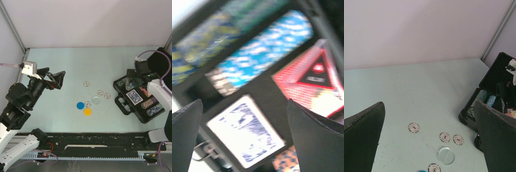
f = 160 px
Of point <334, 146> and point <285, 100>, the more distant from the viewpoint is point <285, 100>.
From where the picture was taken, the deck at pixel <247, 130> is about 0.209 m away.
The distance from the camera to point <210, 65> is 0.193 m.
The range from the camera to point <296, 9> is 0.185 m.
Point <188, 14> sits 0.223 m from the camera.
The camera is separated from point <231, 98> by 0.204 m.
The distance between the lens and point <323, 87> is 0.195 m.
